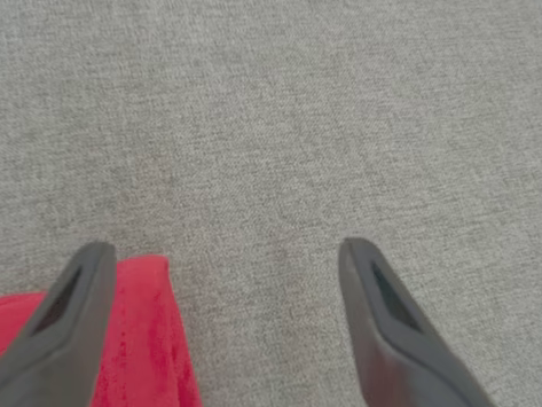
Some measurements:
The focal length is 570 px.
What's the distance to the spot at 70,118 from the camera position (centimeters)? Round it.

about 17 cm

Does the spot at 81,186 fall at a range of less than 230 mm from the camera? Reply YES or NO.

YES

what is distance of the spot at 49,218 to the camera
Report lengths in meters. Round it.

about 0.15 m

